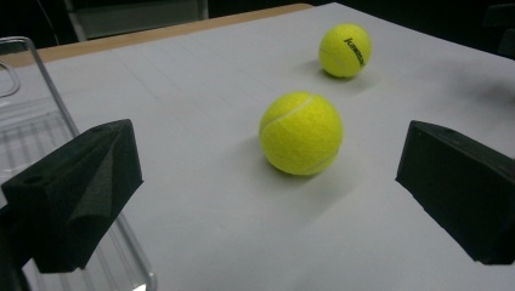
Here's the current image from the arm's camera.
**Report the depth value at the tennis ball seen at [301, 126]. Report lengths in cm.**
18.4 centimeters

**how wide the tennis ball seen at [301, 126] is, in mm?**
64 millimeters

